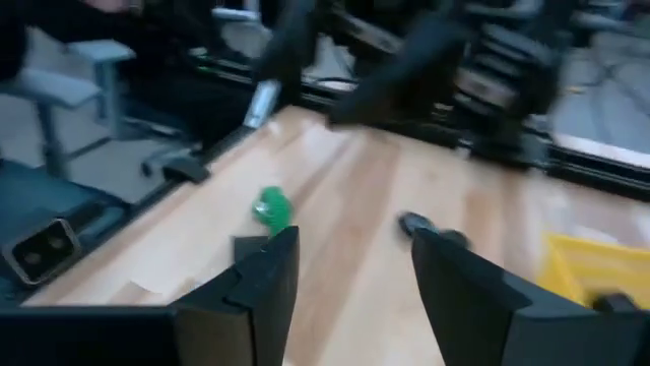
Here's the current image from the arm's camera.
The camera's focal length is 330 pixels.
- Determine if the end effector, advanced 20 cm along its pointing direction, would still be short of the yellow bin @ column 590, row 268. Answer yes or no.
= no
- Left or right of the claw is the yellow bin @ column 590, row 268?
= right
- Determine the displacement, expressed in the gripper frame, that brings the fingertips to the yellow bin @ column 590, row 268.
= right by 24.1 cm; down by 12.8 cm; forward by 16.6 cm
